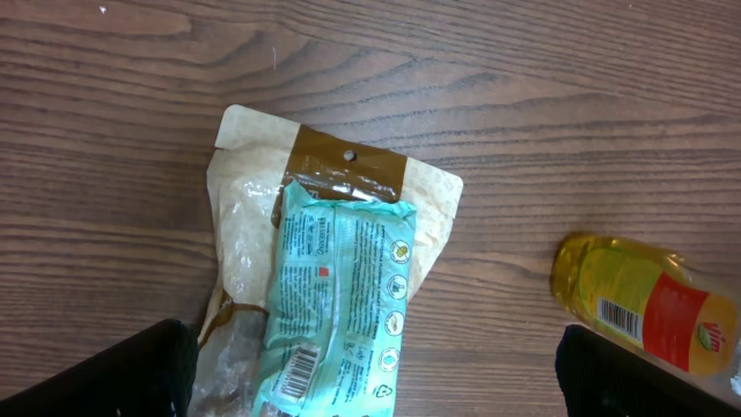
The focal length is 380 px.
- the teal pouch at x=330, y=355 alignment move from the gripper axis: Left: 21 mm / down: 84 mm
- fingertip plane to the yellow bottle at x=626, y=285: 104 mm
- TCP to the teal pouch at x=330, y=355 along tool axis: 74 mm
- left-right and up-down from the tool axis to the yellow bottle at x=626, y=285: Right: 148 mm / down: 62 mm
